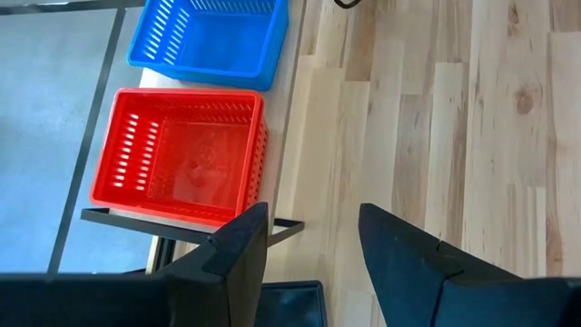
Please give the horizontal and the vertical move that line up the jaws with the blue basket at (x=209, y=41). Don't use digits.
Answer:
eleven centimetres to the left; eight centimetres up
Along the approach axis only, how far from the fingertips to the red basket at (x=182, y=160)? Don't use digits.
Answer:
twenty-one centimetres
From the fingertips, how far forward (along the gripper axis) is the blue basket at (x=209, y=41)? Don't use digits.
Answer:
twenty-eight centimetres
Right or left: which way to slide the gripper toward the red basket at (x=182, y=160)?
Answer:
left
